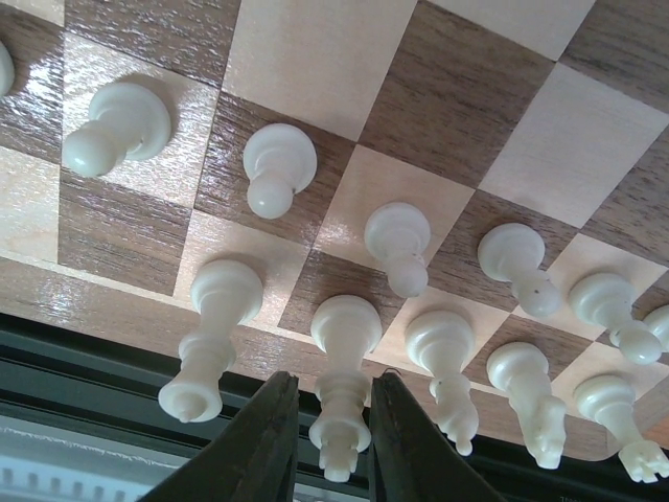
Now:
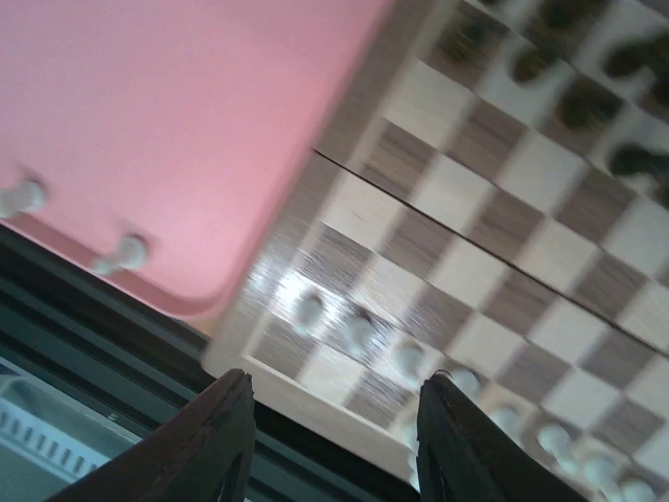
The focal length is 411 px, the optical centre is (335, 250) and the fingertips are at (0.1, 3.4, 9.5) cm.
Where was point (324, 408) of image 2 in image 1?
[18, 272]
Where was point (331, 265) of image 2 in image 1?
out of view
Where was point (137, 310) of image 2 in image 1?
out of view
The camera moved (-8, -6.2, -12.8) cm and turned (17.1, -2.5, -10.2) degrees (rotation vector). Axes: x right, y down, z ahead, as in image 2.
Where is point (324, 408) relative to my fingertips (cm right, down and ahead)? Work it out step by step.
Match in image 1: (18, 272)
Lens distortion: small
With the camera's turn undone = (18, 272) rotated by (-17.1, 2.5, 10.2) degrees = (24, 340)
Disparity in x = 24 - 324 = -300 px
Pixels from centre = 24 - 335 = -311 px
Depth = (focal length * move right - pixels from centre * move ahead) / disparity = (411 * (-8) - (-311) * (-12.8)) / (-300) = (-3288 - 3980.8) / (-300) = -7268.8 / (-300) = 24.2 cm
Right of the camera = (x - centre x) * depth / focal length = (324 - 335) * 24.2 / 411 = -0.6 cm
Down from the camera = (y - centre y) * depth / focal length = (408 - 250) * 24.2 / 411 = 9.3 cm
From the fingertips = (right, down, depth) - fingertips = (-0.6, 9.3, 24.2) - (0.1, 3.4, 9.5) = (-0.7, 5.9, 14.7) cm
If I closed now, would that point be between the fingertips? no
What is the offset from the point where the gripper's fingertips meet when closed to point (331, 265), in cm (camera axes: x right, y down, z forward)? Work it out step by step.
Match in image 1: out of view, so can't triangulate
Depth by eye ~ 21.4 cm
Right of the camera = (x - centre x) * depth / focal length = (331 - 335) * 21.4 / 411 = -0.2 cm
Down from the camera = (y - centre y) * depth / focal length = (265 - 250) * 21.4 / 411 = 0.8 cm
From the fingertips = (right, down, depth) - fingertips = (-0.2, 0.8, 21.4) - (0.1, 3.4, 9.5) = (-0.3, -2.6, 11.9) cm
If I closed now, would that point be between the fingertips? no
